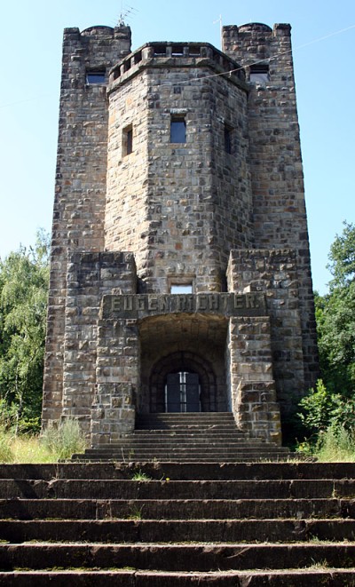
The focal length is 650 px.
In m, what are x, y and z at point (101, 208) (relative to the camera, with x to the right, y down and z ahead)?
(-1.99, -2.24, 16.95)

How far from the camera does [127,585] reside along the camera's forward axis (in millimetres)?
5875

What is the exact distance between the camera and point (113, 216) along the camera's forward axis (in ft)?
53.2

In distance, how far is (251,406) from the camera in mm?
12000

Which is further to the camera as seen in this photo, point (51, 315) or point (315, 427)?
point (51, 315)

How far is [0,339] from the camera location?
24.0 metres

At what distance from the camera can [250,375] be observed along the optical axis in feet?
41.3

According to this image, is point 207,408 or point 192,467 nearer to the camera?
point 192,467

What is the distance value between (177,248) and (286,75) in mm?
6696

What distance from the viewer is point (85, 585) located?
5.90 meters

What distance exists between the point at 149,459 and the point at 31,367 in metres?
11.2

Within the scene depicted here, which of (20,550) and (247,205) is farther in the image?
(247,205)

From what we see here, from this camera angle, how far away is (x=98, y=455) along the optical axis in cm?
1045

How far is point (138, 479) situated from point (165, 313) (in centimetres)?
543

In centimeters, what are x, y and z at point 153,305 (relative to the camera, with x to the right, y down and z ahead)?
(-48, 25, 1307)

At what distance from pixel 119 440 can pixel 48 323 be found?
4870 millimetres

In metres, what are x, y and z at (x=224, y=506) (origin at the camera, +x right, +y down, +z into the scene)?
(0.52, 2.37, 7.19)

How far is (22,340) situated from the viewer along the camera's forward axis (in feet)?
70.8

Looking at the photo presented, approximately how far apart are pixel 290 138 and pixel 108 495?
12524 mm

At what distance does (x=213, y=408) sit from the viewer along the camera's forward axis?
14.2 meters

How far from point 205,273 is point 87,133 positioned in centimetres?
575

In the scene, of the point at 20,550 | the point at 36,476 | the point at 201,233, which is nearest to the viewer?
the point at 20,550

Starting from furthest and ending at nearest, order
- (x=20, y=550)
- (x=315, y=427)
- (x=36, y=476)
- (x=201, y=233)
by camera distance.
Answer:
(x=201, y=233) > (x=315, y=427) > (x=36, y=476) > (x=20, y=550)
